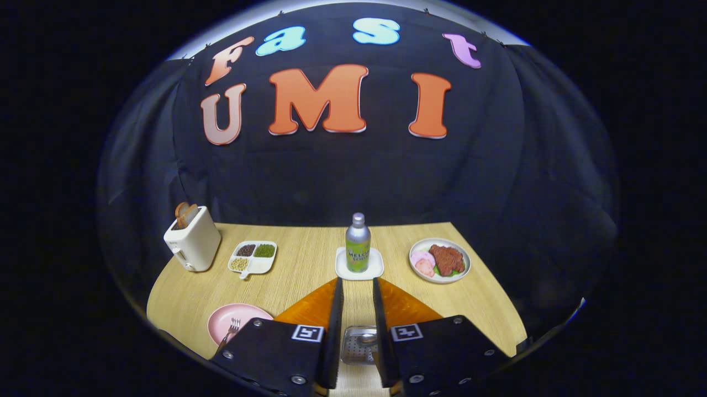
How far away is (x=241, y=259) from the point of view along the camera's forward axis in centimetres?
46.3

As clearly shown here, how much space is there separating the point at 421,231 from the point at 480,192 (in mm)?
363

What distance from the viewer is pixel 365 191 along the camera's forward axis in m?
0.701

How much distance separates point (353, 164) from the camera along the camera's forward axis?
0.643 m

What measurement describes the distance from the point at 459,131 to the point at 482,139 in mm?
110

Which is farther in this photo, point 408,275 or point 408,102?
point 408,102

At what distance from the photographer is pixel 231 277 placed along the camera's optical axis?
1.331ft

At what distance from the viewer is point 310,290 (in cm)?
40.3

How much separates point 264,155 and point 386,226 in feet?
1.896

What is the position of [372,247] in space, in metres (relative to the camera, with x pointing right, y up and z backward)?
(0.042, -0.149, -0.537)

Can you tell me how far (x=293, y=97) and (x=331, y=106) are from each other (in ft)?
0.497

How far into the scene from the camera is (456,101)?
0.483 metres

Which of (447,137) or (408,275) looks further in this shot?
(447,137)

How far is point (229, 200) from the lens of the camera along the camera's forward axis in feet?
2.528

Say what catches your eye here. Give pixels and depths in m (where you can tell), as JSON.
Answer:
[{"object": "metal cutlery holder", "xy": [359, 344]}, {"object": "small white tray", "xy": [374, 269], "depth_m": 0.465}, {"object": "pink plate", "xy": [221, 319]}, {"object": "white toaster", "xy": [192, 240]}, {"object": "metal bottle", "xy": [357, 242], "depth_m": 0.388}]

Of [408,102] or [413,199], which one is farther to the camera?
[413,199]

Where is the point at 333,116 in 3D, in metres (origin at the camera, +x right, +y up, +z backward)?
(-0.085, 0.352, -0.544)

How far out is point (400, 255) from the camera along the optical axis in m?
0.518
